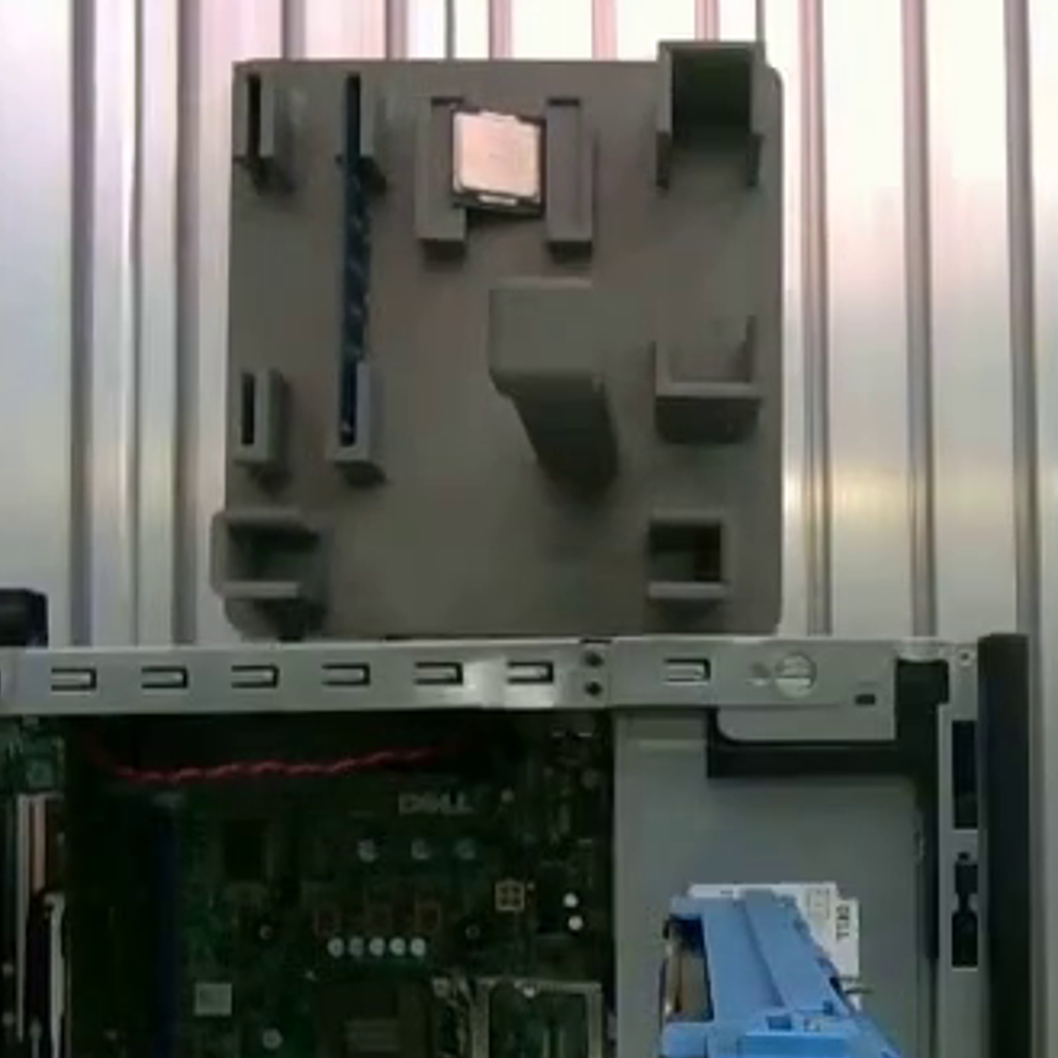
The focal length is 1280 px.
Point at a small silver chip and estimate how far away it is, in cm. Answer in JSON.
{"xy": [496, 152], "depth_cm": 46.9}
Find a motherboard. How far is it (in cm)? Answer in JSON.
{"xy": [278, 1008], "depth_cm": 45.9}
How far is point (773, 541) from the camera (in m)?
0.481
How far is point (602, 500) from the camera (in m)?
0.475
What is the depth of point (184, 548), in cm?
48.2
